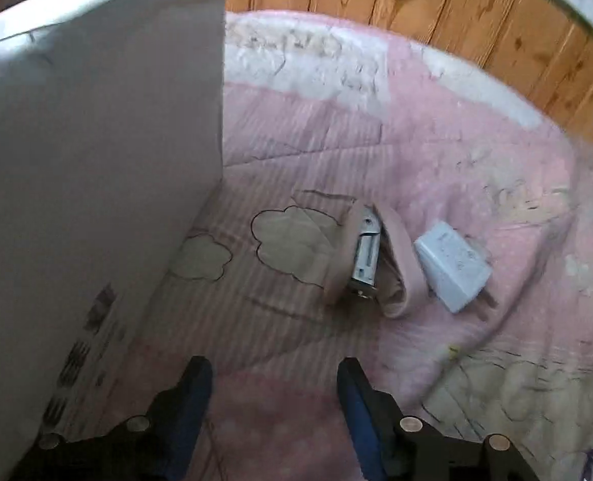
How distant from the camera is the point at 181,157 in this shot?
116mm

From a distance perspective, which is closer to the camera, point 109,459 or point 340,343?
point 109,459

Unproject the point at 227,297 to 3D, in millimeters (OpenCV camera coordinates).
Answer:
(-31, 26, 139)

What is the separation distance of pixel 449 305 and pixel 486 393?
0.053 meters

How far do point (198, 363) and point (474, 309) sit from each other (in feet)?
0.479

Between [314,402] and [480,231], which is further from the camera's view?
[480,231]

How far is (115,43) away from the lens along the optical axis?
0.055 metres

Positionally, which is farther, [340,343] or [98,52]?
[340,343]

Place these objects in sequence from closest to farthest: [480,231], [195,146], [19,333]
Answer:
1. [19,333]
2. [195,146]
3. [480,231]

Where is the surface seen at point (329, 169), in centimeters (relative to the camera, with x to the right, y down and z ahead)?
(2.1, -4.7, 19.9)

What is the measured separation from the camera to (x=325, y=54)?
0.321 m

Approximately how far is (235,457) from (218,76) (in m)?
0.161

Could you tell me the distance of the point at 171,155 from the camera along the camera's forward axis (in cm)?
10.7

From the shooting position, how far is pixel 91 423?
0.085 m

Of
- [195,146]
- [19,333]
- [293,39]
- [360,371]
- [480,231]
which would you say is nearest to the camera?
[19,333]

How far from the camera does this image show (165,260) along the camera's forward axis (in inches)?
5.13

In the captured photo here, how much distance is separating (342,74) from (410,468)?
12.97 inches

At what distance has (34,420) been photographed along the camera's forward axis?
0.051m

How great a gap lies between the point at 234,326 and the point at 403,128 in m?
0.217

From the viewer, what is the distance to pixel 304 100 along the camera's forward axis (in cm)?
24.7

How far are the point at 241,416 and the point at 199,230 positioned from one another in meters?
0.094

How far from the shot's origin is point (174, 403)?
0.078 metres

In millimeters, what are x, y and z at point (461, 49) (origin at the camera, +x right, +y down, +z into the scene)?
(252, -298, 362)
